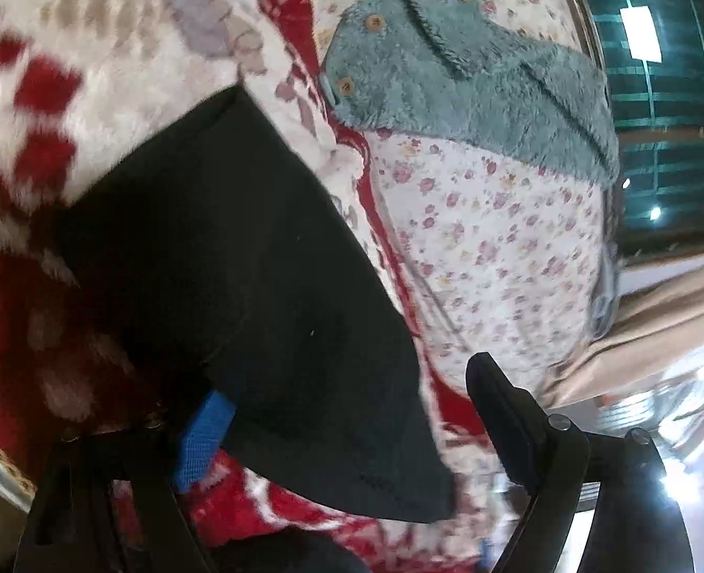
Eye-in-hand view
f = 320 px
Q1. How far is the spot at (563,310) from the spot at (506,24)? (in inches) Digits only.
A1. 28.4

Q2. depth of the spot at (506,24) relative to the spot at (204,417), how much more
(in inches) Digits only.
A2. 11.8

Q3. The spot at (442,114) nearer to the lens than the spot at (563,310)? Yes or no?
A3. Yes.

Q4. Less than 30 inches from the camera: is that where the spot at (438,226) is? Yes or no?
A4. Yes.

